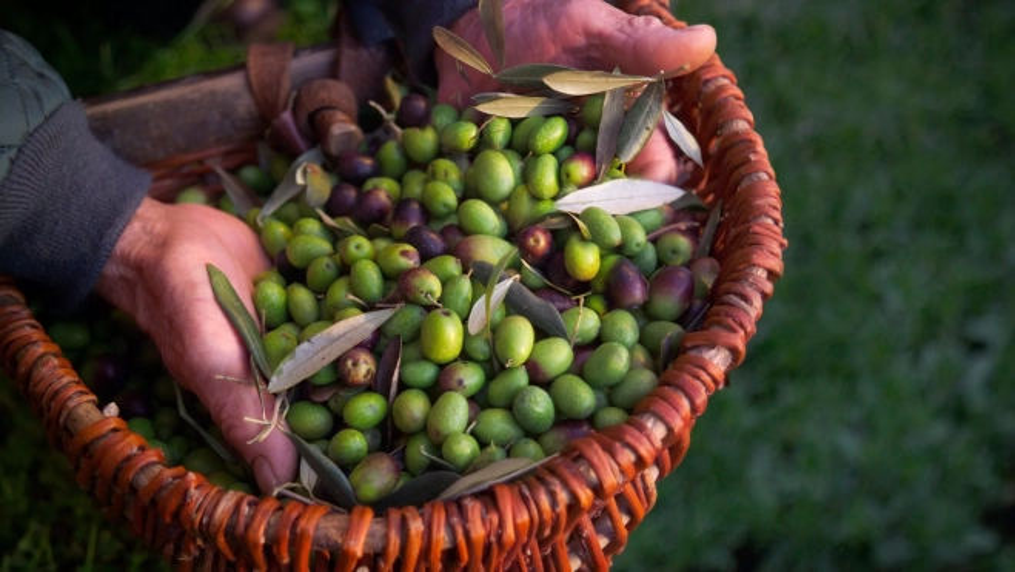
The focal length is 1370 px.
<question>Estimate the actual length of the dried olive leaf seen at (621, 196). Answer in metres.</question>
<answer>0.073 m</answer>
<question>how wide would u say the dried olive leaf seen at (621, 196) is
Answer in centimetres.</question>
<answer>1.9 cm</answer>
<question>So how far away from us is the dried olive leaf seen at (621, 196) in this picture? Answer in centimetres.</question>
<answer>76.1 cm</answer>
